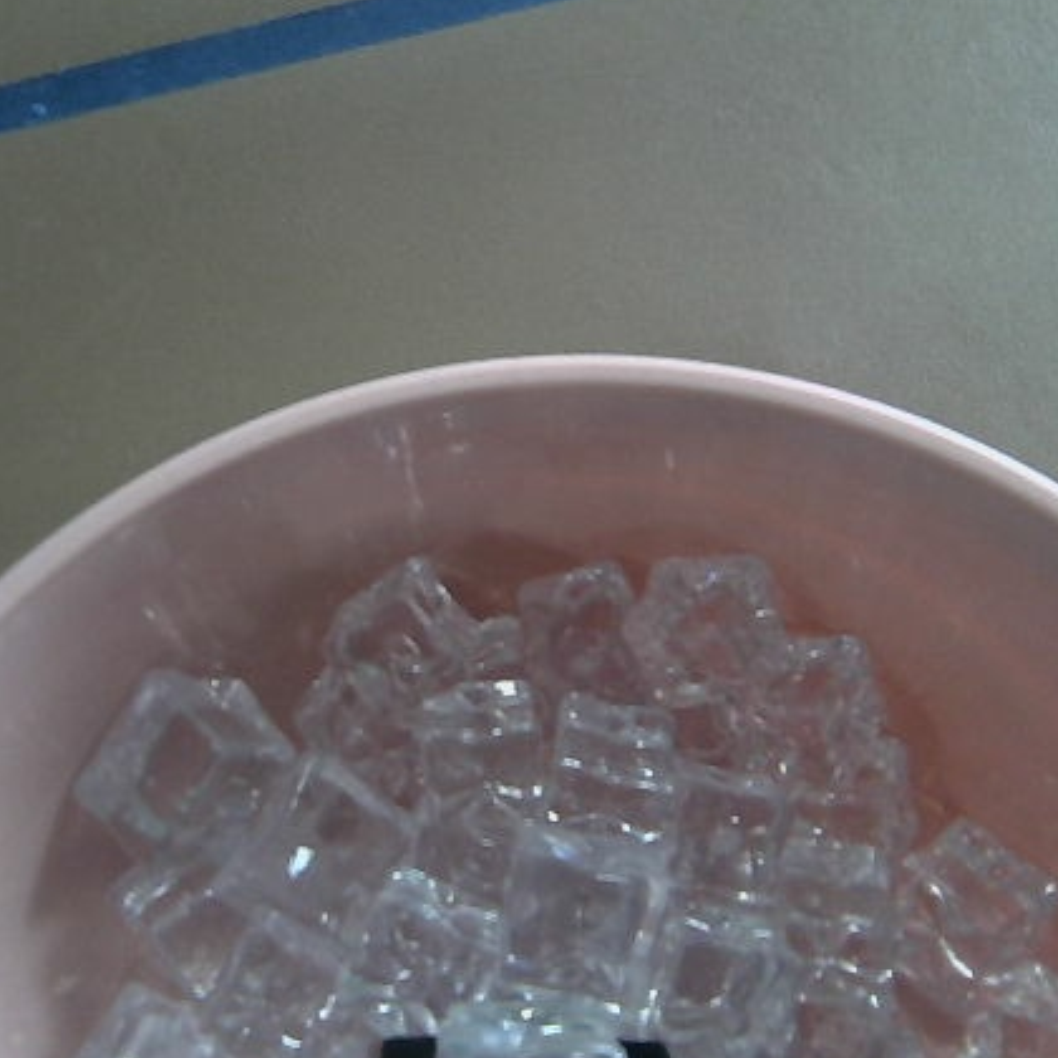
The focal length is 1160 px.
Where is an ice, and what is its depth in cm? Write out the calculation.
Location: (180, 774)
Edge pixels: (130, 849), (241, 683)
Apparent span = sqrt((241 - 130)^2 + (849 - 683)^2) = 200 px
Actual span: about 3.2 cm
Distance = focal length * actual span / apparent span = 1160 * 3.2 / 200 = 18.6 cm
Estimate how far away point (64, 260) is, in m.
0.24
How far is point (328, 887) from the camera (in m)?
0.19
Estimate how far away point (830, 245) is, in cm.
23.7
